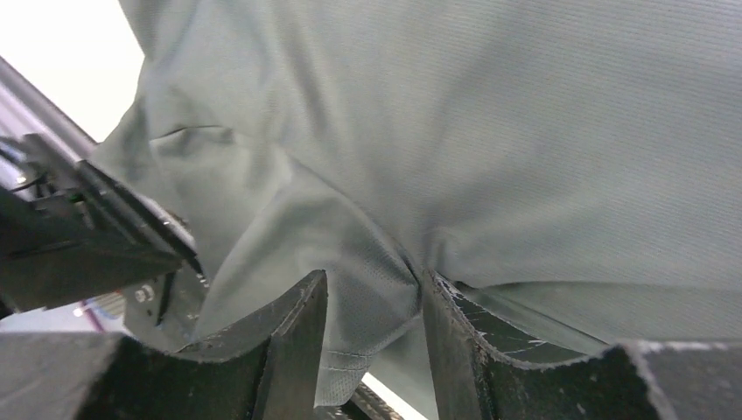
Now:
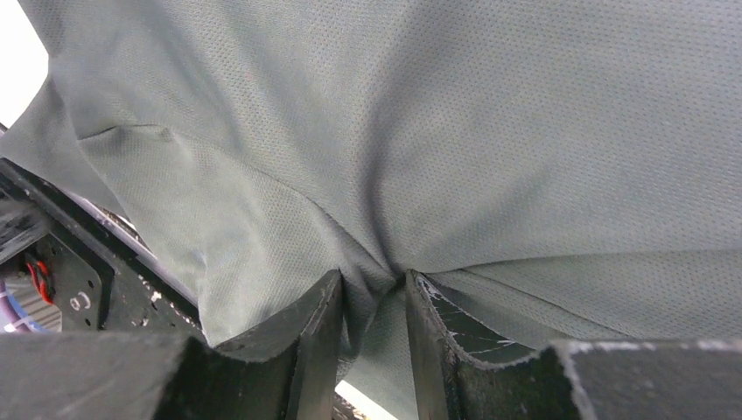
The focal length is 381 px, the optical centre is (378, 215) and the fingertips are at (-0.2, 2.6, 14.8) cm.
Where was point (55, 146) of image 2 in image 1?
[137, 156]
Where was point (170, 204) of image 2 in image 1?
[225, 203]
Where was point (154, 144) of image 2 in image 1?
[216, 145]
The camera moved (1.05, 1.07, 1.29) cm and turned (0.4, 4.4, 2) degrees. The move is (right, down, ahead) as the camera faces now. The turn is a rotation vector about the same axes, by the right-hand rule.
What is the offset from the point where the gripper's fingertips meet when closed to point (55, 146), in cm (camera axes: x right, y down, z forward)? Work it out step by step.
In image 1: (137, 156)
Lens distortion: small
Corrected for the turn = (137, 156) rotated by (-0.4, -4.4, -2) degrees = (92, 165)
Disparity in x = 92 − 55 = 37 px
Pixels from centre = 92 − 378 = -286 px
Depth = (focal length × move right − pixels from centre × move ahead) ÷ disparity = (381 × 1.05 − (-286) × 1.29) ÷ 37 = (400.05 − (-368.94)) ÷ 37 = 768.99 ÷ 37 = 20.8 cm
Right of the camera ≈ -17.9 cm
Down from the camera ≈ -3.8 cm
Offset = (right, down, depth) − fingertips = (-17.9, -3.8, 20.8) − (-0.2, 2.6, 14.8) = (-17.7, -6.4, 6.0) cm
Would the fingertips close on that exact spot? no
